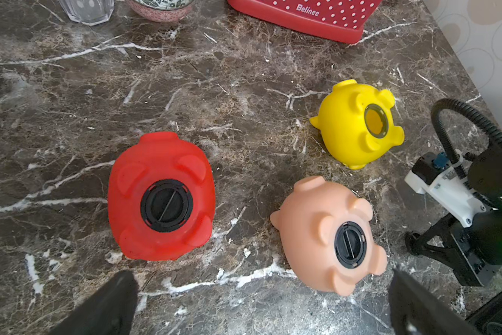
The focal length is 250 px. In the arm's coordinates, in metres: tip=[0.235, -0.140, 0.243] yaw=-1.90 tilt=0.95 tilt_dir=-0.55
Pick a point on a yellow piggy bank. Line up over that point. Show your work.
Yellow piggy bank: pixel (354, 123)
Going straight down, the gripper lands at: (202, 277)
Gap right in the image: about 0.173 m
Gap up in the image: about 0.171 m
Image right, in the arm's axes = (cos(yaw), sin(yaw)) = (cos(-1.90), sin(-1.90)) = (-0.323, -0.946)
Image up, in the arm's axes = (-sin(yaw), cos(yaw)) = (0.946, -0.323)
Move = gap right * image right + gap up * image up = 0.173 * (-0.323, -0.946) + 0.171 * (0.946, -0.323) = (0.106, -0.219) m
Goal = tip + move = (0.235, -0.140) + (0.106, -0.219) = (0.341, -0.359) m
Length of the move = sqrt(0.106^2 + (-0.219)^2) = 0.243 m
Lined up before moving (within 0.02 m)? 0.243 >= 0.02, so no
